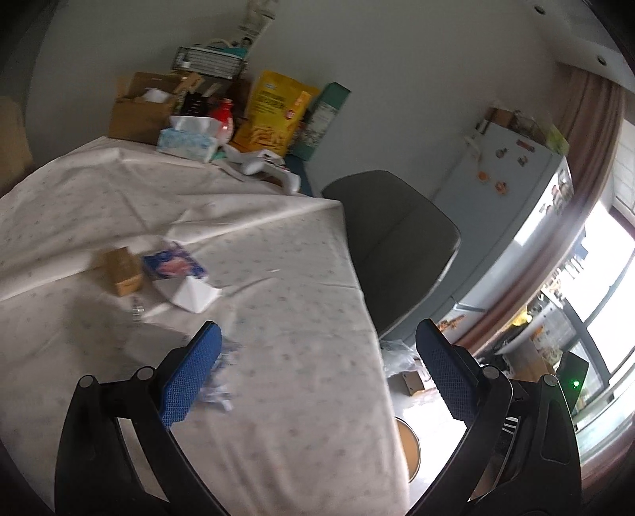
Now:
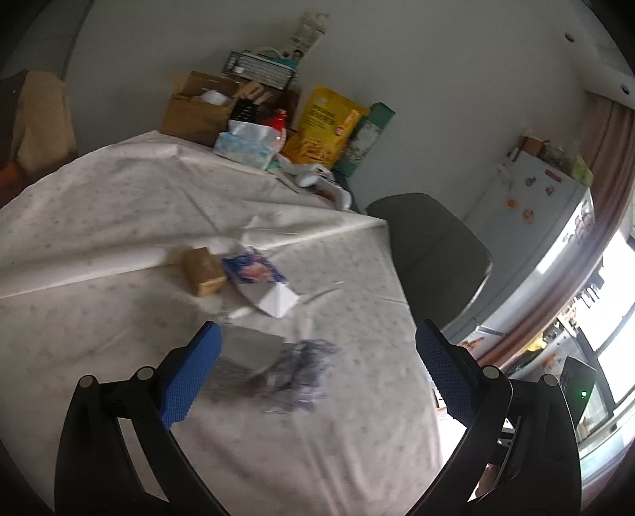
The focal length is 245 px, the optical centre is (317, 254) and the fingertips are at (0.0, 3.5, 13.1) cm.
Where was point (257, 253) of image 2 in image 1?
[180, 247]
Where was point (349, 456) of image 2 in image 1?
[273, 461]
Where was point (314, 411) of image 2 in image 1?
[231, 412]
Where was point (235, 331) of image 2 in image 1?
[139, 328]
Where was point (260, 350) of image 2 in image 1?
[157, 347]
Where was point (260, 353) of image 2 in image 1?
[157, 350]
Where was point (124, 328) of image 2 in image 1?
[56, 331]
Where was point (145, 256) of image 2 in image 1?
[76, 262]
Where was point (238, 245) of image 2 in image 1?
[162, 241]
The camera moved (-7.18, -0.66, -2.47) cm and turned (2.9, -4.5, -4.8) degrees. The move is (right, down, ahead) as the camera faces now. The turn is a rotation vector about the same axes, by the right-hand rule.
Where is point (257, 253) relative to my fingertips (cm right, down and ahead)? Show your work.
In image 1: (180, 247)
Lens distortion: too large to triangulate
Depth ≈ 30.5 cm
Right of the camera ≈ -7.6 cm
Down from the camera ≈ -0.2 cm
Offset = (right, down, depth) - fingertips = (-7.6, -0.2, 30.5) - (0.0, 3.5, 13.1) = (-7.6, -3.7, 17.4) cm
Is that point where the fingertips would close? no
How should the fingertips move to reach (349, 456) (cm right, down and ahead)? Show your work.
In image 1: (273, 461)
Lens distortion: too large to triangulate
Depth ≈ 17.0 cm
Right of the camera ≈ 3.0 cm
Down from the camera ≈ 19.0 cm
Offset = (right, down, depth) - fingertips = (3.0, 19.0, 17.0) - (0.0, 3.5, 13.1) = (3.0, 15.5, 3.9) cm
Is that point where the fingertips would close? no
